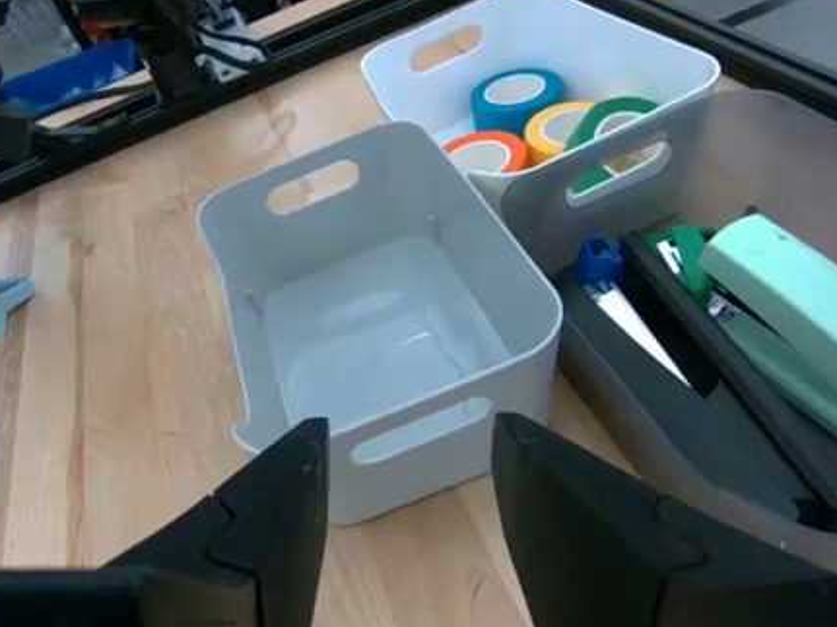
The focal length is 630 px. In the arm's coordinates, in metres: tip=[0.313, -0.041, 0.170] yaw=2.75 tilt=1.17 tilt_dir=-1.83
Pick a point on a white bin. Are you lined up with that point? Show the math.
White bin: pixel (395, 305)
Where the gripper would land if it went straight down: below the image
Error right in the image ≈ -0.032 m
Error up in the image ≈ 0.215 m
Image right, in the arm's axes = (cos(yaw), sin(yaw)) = (cos(2.75), sin(2.75)) = (-0.924, 0.382)
Image up, in the arm's axes = (-sin(yaw), cos(yaw)) = (-0.382, -0.924)
Move = error right × image right + error up × image up = -0.032 × (-0.924, 0.382) + 0.215 × (-0.382, -0.924) = (-0.053, -0.211) m
Target = tip + move = (0.313, -0.041) + (-0.053, -0.211) = (0.260, -0.252) m
Length of the move = √((-0.053)² + (-0.211)²) = 0.218 m
Lined up (within 0.02 m)? 0.218 ≥ 0.02, so no
